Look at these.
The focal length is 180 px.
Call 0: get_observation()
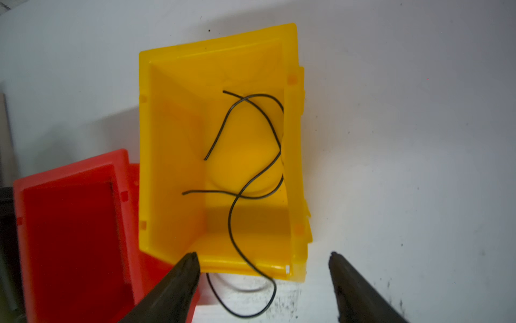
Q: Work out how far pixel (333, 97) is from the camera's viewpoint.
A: roughly 185 mm
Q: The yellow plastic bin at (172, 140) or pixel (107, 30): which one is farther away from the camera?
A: pixel (107, 30)
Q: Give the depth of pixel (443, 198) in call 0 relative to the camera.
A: roughly 164 mm
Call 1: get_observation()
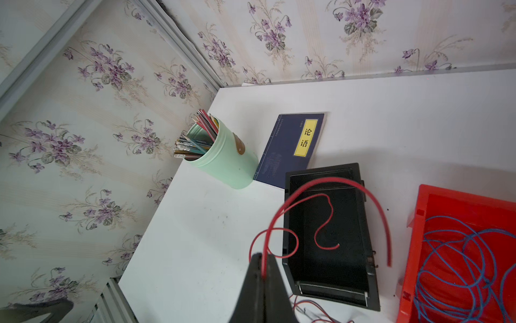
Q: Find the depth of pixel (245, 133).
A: roughly 540 mm
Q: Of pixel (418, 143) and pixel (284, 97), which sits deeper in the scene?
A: pixel (284, 97)
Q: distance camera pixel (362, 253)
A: roughly 288 mm
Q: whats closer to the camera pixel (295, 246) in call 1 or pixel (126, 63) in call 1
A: pixel (295, 246) in call 1
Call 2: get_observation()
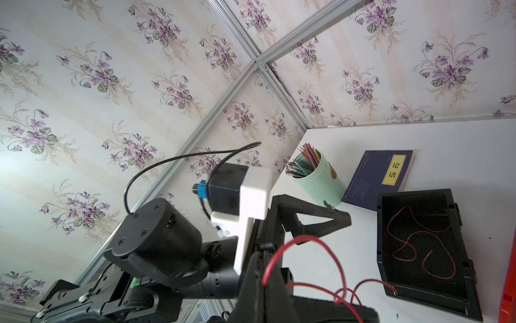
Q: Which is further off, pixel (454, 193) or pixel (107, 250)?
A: pixel (454, 193)
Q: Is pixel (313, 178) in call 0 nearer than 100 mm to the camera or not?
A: no
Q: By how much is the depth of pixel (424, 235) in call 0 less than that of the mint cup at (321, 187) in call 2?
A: 341 mm
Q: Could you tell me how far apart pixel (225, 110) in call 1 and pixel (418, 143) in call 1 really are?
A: roughly 535 mm
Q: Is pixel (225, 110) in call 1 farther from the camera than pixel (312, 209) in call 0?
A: yes
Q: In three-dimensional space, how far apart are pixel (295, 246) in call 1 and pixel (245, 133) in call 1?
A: roughly 333 mm
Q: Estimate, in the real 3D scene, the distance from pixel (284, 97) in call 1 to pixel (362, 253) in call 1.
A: roughly 397 mm
